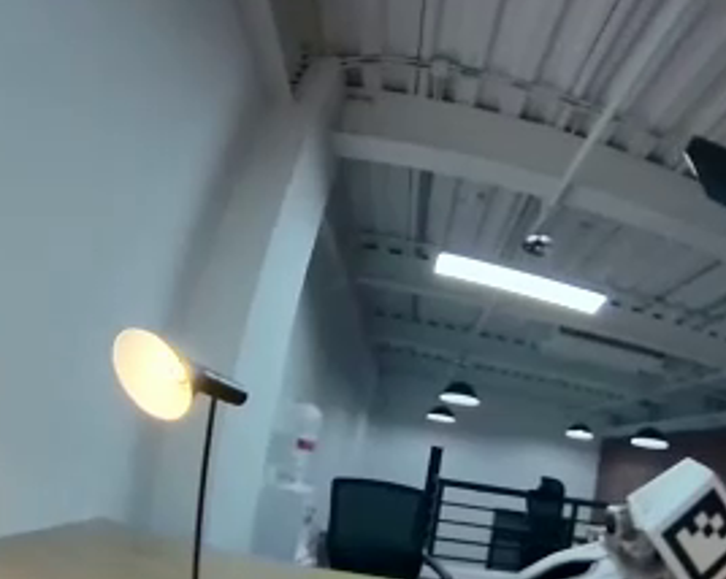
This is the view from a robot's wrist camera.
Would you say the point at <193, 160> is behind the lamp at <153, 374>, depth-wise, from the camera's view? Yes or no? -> Yes
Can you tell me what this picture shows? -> It is a tilted view of an office-like room with white walls, a high exposed-beam ceiling, several lights, dark chairs and a black railing.
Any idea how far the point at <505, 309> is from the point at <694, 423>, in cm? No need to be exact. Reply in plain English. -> Around 284 centimeters.
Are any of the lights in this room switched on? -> Yes, some of the lights are glowing.
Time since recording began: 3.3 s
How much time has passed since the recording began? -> 3.3 seconds
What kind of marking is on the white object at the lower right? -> It has a black-and-white pattern of squares, like a printed square marker.
